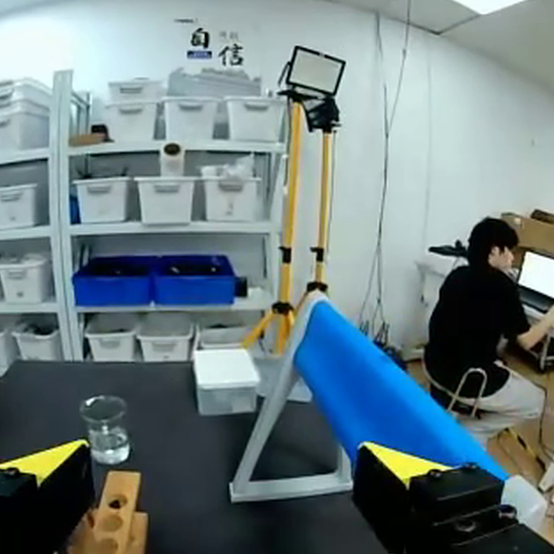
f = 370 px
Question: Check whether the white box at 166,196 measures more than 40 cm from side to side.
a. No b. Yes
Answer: a. No

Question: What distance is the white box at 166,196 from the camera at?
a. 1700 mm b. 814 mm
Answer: a. 1700 mm

